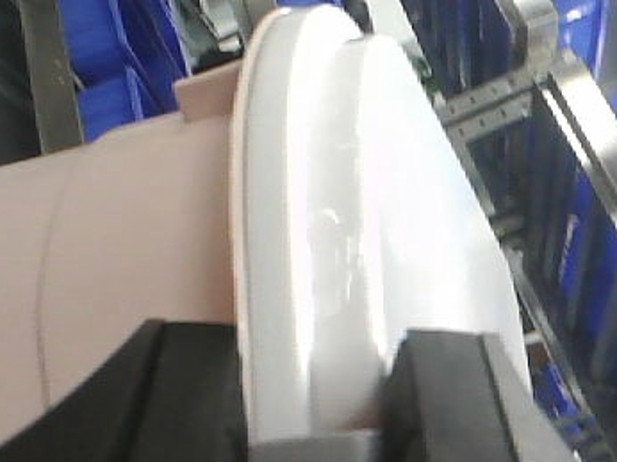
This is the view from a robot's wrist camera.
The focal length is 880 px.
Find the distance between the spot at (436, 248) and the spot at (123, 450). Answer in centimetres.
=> 10 centimetres.
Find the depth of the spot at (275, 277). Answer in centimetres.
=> 11 centimetres.
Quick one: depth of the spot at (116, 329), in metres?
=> 0.15 metres.
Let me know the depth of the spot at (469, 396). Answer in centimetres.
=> 10 centimetres.
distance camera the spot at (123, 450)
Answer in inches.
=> 3 inches.
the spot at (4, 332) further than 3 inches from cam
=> Yes.
